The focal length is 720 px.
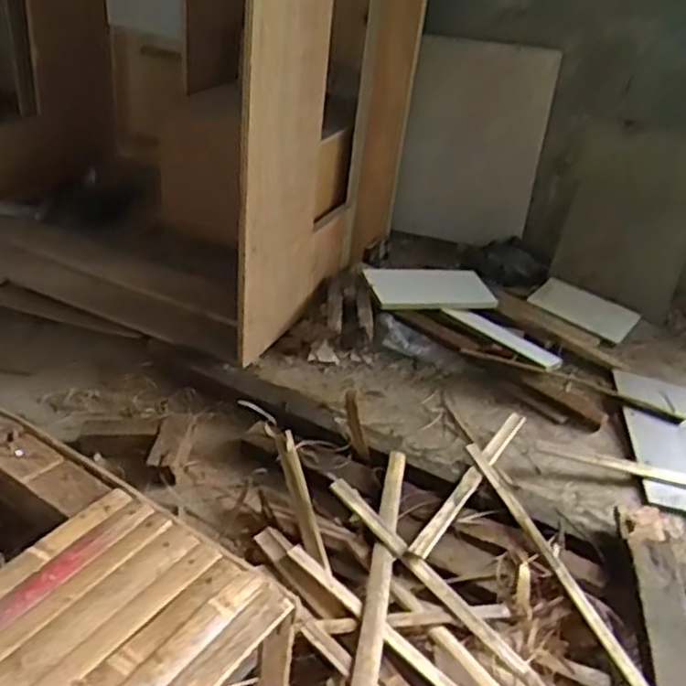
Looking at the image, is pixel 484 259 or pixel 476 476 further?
pixel 484 259

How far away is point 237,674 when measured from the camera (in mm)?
515

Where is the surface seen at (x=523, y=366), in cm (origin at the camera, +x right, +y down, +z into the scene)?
(36.4, 4.7, 145.5)

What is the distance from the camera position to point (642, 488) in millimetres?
1247

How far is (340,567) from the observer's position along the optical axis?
102.0 cm

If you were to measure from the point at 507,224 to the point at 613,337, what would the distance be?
1.414 feet

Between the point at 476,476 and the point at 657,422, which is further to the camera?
the point at 657,422

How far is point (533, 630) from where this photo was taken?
0.982 meters

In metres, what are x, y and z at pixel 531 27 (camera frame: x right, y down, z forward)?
(0.452, -0.753, 1.724)

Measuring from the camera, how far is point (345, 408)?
1271 millimetres

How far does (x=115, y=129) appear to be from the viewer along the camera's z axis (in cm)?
209.2

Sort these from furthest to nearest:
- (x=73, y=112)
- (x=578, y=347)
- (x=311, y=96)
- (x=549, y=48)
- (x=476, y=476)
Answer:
(x=73, y=112)
(x=549, y=48)
(x=578, y=347)
(x=311, y=96)
(x=476, y=476)

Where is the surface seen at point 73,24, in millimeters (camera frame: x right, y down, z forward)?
(-684, -809, 1831)

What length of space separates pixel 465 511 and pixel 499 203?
3.258ft

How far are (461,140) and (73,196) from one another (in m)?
0.978

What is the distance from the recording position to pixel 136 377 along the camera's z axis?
1.365 meters

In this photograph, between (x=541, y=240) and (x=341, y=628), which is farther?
(x=541, y=240)

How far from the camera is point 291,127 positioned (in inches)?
49.17

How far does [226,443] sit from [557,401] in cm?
64.8

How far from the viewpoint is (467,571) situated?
3.370 feet

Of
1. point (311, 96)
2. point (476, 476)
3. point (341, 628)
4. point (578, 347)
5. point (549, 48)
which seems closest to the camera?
point (341, 628)

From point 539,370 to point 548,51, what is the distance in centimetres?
79.5

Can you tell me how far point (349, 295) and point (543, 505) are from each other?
619 millimetres
